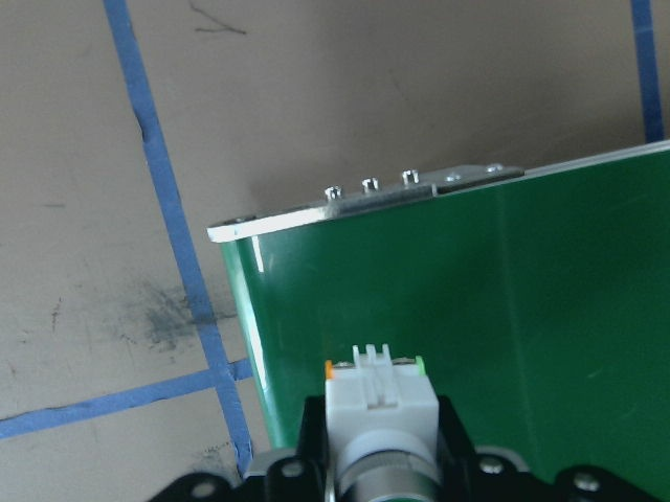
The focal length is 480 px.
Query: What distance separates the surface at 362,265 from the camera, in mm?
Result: 176
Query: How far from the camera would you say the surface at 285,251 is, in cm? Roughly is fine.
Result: 17
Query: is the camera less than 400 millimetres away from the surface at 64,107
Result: yes
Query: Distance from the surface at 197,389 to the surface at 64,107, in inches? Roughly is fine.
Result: 6
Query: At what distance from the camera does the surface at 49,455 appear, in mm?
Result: 252
